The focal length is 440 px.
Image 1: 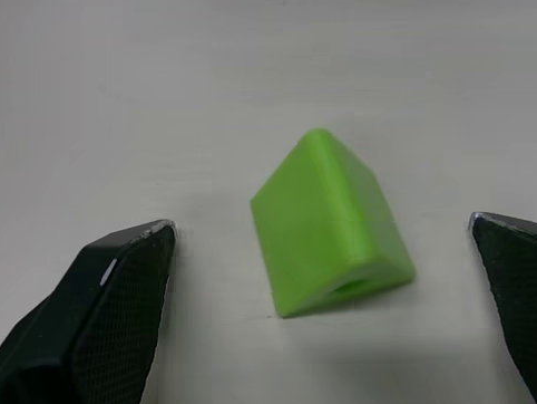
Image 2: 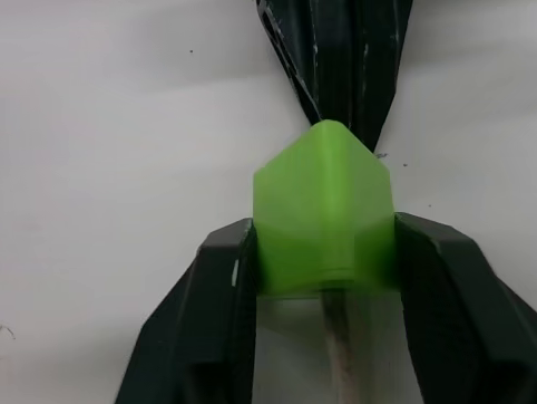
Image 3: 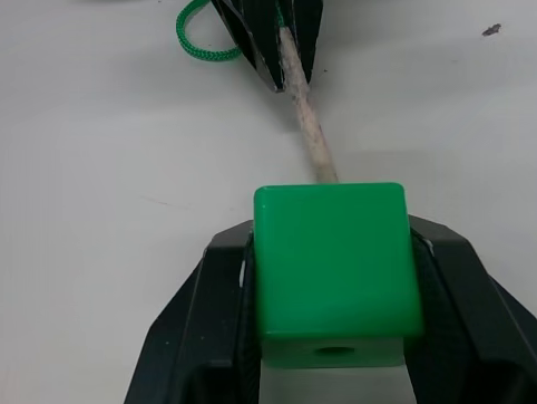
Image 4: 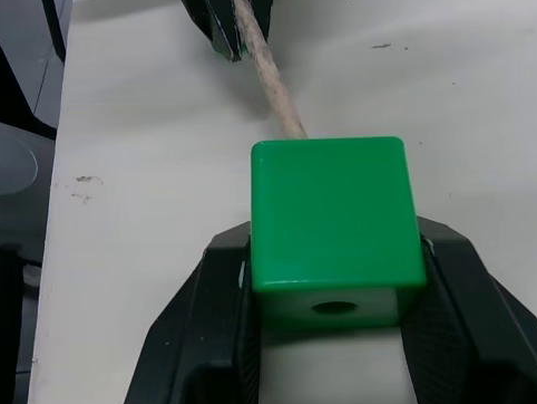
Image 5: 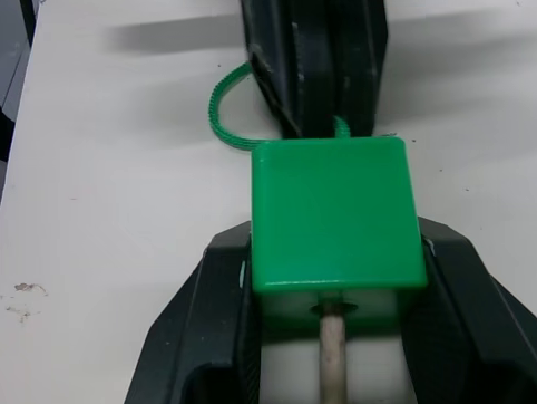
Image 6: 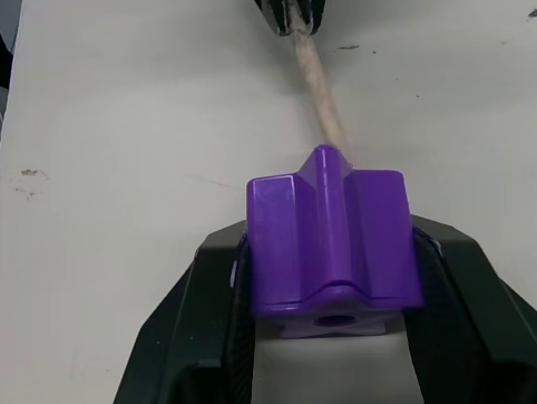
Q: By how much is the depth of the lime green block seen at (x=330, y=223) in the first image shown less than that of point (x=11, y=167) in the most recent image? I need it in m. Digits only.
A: 0.038
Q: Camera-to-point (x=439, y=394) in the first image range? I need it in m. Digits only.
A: 0.086
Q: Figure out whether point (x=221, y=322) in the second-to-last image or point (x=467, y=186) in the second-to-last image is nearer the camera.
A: point (x=221, y=322) in the second-to-last image
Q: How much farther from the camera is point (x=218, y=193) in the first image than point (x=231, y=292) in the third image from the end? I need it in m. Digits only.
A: 0.042
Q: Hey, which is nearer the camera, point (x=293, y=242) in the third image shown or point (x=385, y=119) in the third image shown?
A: point (x=293, y=242) in the third image shown
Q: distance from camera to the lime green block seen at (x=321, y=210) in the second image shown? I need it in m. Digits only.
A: 0.077
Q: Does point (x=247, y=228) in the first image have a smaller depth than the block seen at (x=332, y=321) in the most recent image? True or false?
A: false
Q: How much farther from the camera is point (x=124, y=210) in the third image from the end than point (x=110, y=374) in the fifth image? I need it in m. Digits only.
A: 0.024
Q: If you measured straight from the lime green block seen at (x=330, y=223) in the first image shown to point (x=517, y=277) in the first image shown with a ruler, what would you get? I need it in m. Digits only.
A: 0.037
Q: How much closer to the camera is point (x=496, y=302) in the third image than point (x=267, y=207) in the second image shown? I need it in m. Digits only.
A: 0.030
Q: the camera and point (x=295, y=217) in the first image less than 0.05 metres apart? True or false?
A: false
